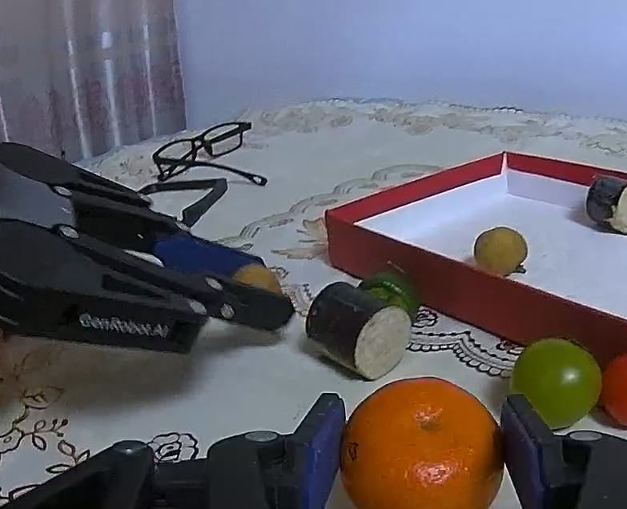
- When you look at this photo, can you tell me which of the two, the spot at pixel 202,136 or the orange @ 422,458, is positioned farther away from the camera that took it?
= spot at pixel 202,136
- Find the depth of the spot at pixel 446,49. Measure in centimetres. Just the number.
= 109.3
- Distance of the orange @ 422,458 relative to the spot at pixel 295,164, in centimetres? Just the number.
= 51.8
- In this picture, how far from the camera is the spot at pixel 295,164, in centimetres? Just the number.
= 61.6
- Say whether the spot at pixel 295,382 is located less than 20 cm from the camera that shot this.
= No
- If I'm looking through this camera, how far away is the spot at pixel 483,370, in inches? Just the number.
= 9.9
